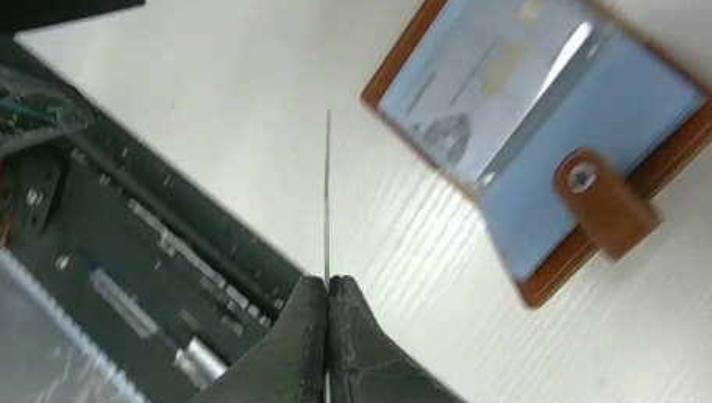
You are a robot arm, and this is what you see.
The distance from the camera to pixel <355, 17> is 14.0 inches.
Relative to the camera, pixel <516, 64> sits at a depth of 11.9 inches.
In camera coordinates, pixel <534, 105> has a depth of 11.8 inches.
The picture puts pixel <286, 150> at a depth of 15.2 inches.
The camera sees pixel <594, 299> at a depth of 12.0 inches.
